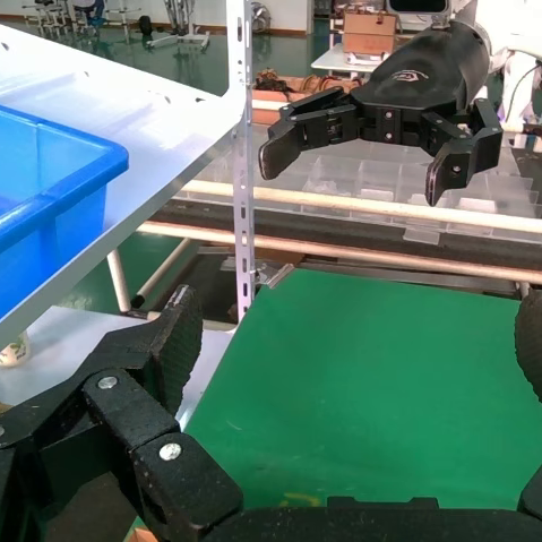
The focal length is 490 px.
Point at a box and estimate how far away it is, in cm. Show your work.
Pixel: (368, 27)
Endpoints: (344, 33), (395, 34)
Apparent size = sqrt((395 - 344)^2 + (34 - 33)^2) = 51 px
Physical size ≈ 34.1 cm
Distance from the camera = focal length * physical size / apparent size = 490 * 34.1 / 51 = 327.6 cm
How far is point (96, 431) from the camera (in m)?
0.10
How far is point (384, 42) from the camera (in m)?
3.30
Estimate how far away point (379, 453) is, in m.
0.54
